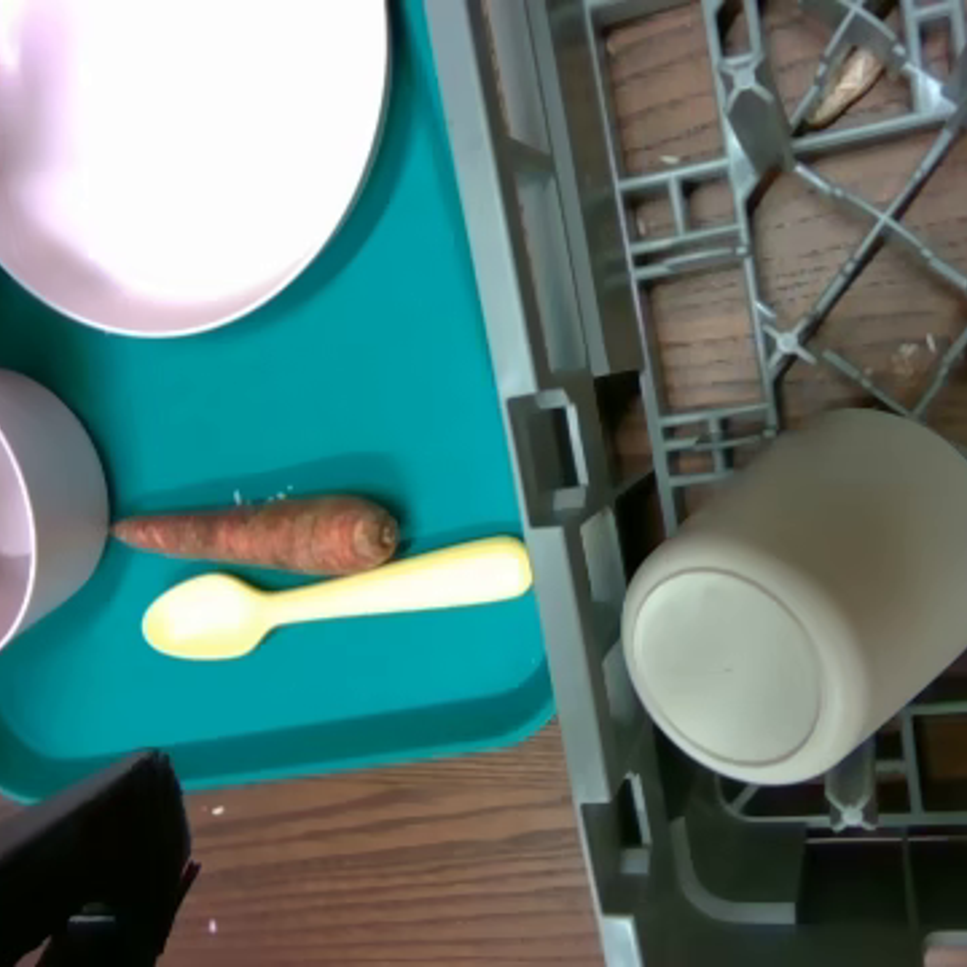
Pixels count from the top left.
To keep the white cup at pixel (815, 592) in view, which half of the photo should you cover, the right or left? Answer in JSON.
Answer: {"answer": "left"}
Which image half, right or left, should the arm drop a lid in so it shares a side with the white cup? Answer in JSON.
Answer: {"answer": "right"}
